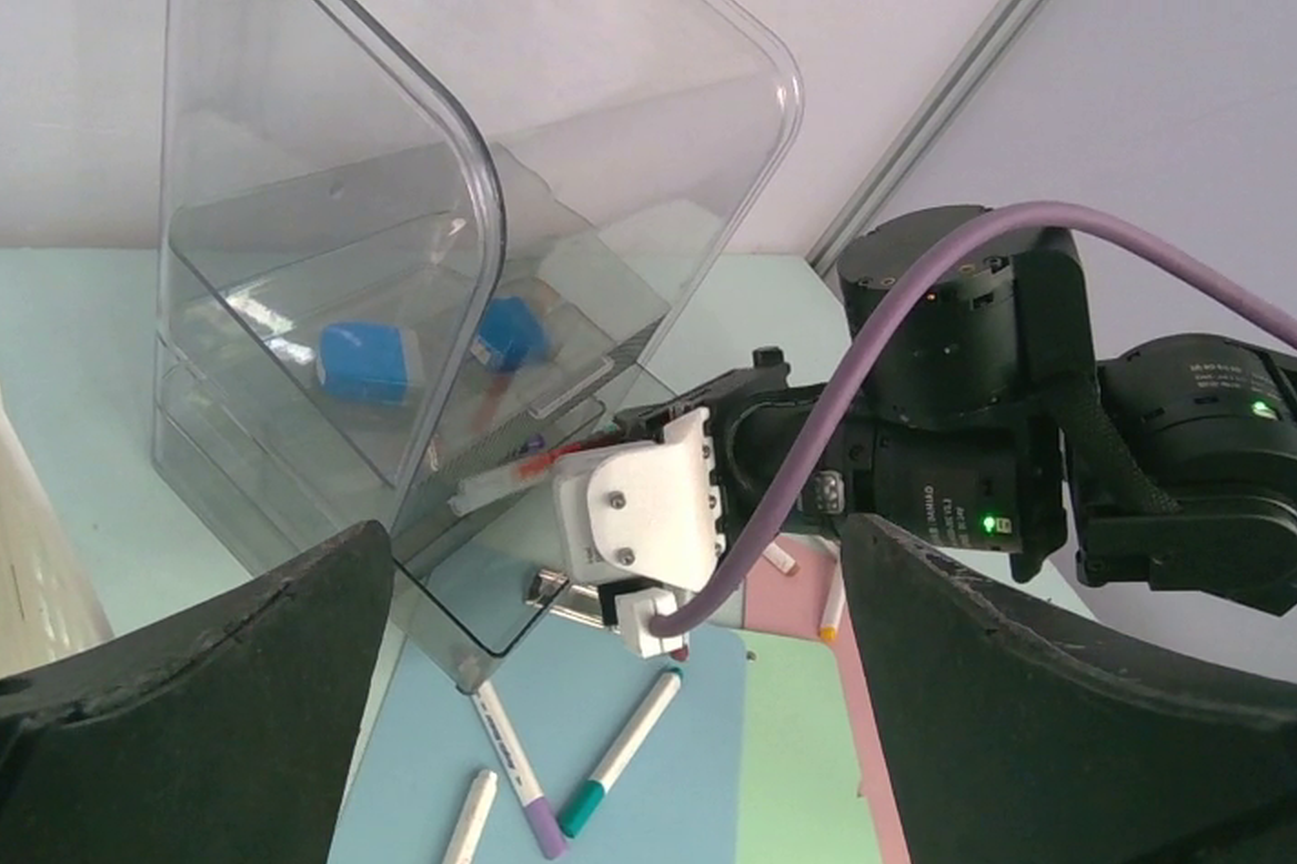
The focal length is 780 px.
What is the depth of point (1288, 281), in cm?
66.0
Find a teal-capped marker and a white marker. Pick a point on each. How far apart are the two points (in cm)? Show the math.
Teal-capped marker: at (597, 784), depth ≈ 43.2 cm
White marker: at (484, 784), depth ≈ 41.0 cm
Offset across the image ≈ 6.0 cm
Depth offset = 43.2 - 41.0 = 2.2 cm
Total distance = √(offset across the image² + depth offset²) = √(6.0² + 2.2²) = 6.4 cm
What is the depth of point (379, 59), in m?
0.225
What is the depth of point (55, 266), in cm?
51.0
